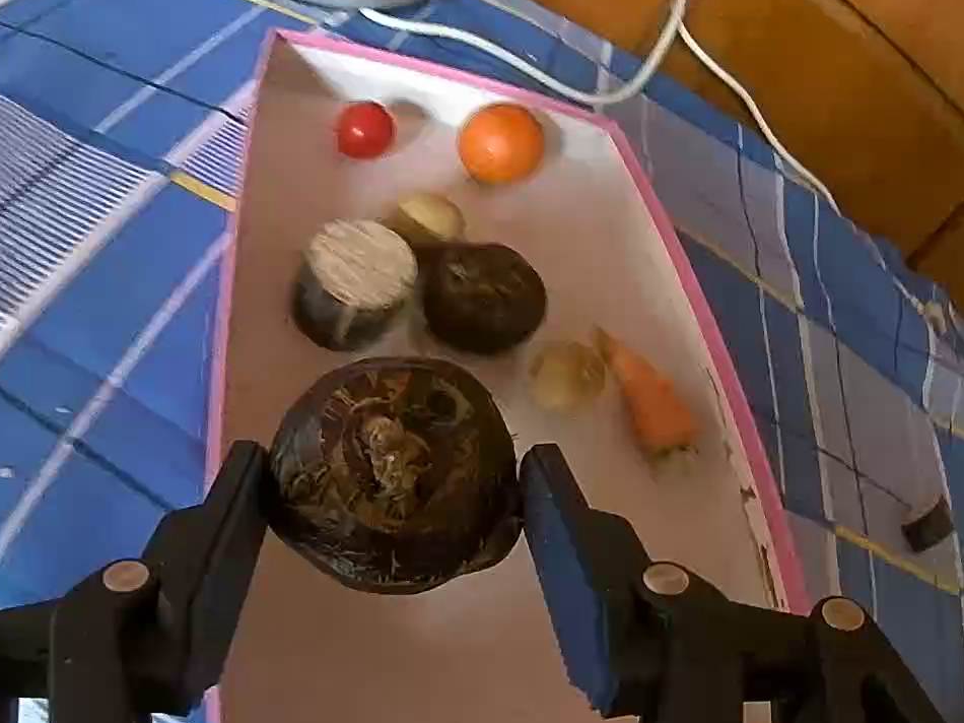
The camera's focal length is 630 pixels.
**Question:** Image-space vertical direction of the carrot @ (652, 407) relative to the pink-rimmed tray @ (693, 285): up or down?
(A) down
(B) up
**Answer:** A

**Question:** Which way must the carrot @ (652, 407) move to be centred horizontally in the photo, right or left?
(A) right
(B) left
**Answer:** B

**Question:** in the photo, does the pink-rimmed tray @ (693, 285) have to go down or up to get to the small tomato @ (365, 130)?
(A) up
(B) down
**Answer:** A

